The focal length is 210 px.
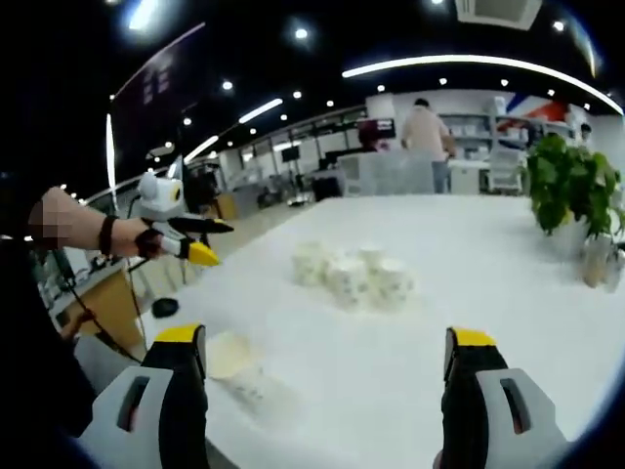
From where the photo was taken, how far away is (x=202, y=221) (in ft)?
1.095

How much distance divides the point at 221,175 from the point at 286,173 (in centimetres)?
186.5

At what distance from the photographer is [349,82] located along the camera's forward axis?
3736 mm

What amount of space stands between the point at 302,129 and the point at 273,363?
19.042 ft

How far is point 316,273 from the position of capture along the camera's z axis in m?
0.432

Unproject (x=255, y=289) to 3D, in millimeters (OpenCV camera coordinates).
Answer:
(-162, 124, 471)

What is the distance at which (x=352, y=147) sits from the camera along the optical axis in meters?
5.018

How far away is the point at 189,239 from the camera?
0.807 feet

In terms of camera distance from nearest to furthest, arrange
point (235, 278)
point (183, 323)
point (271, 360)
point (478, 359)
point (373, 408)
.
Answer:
point (478, 359)
point (373, 408)
point (271, 360)
point (183, 323)
point (235, 278)

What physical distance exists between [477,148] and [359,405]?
5.165 m

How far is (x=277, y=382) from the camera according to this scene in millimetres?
229

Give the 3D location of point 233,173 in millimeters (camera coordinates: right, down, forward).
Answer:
(-2473, -1805, 5200)

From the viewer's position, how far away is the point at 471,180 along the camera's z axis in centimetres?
212.2

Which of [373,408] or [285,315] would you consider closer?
[373,408]

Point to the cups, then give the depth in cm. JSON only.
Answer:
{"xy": [352, 274], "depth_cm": 32.1}

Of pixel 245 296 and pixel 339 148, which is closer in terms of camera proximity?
pixel 245 296

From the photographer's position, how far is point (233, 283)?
513 mm

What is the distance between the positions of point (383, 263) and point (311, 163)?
17.399ft

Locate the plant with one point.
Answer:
(576, 191)
